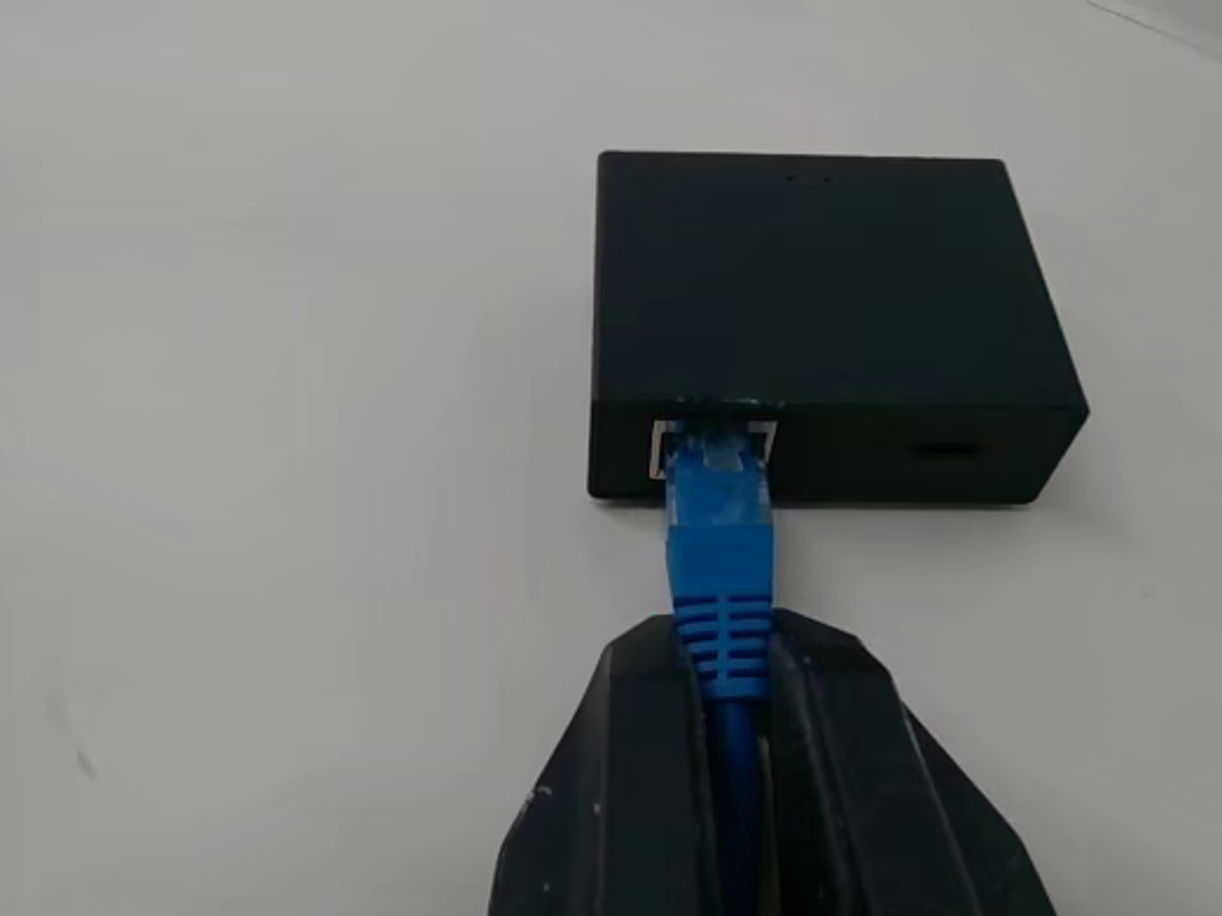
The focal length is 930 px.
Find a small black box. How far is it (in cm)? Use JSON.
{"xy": [849, 304], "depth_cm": 10.3}
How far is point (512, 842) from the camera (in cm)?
6.6
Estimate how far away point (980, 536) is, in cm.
11.5
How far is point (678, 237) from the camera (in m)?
0.108
